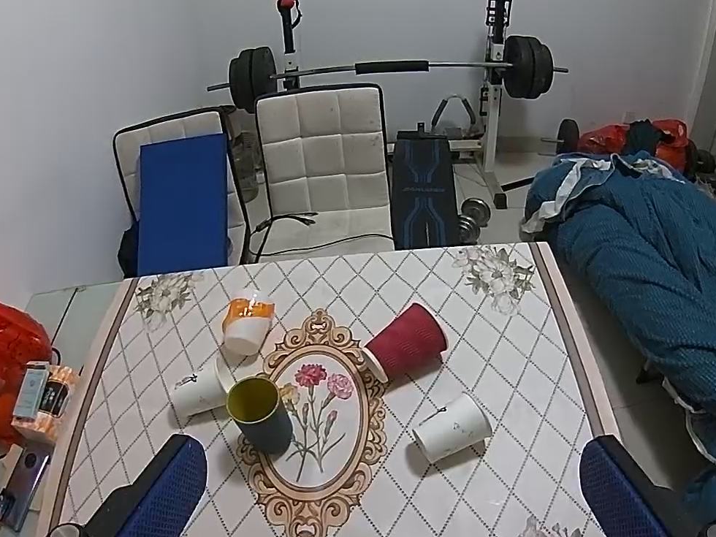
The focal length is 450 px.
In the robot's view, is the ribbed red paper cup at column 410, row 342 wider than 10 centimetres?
Nope
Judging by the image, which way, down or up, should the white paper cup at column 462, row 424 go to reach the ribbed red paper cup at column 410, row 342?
Up
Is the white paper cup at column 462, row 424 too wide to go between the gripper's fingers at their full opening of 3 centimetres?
Yep
